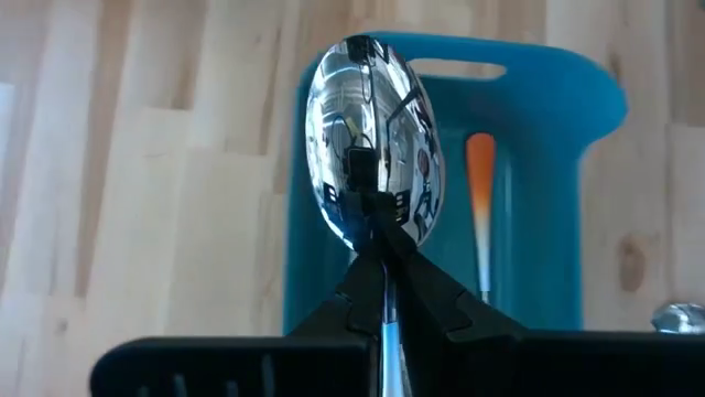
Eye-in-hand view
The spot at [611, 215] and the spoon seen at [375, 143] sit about 20 centimeters from each other.
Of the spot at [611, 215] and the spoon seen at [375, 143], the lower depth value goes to the spoon seen at [375, 143].
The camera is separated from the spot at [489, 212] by 21 centimeters.
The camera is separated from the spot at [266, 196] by 20 centimeters.
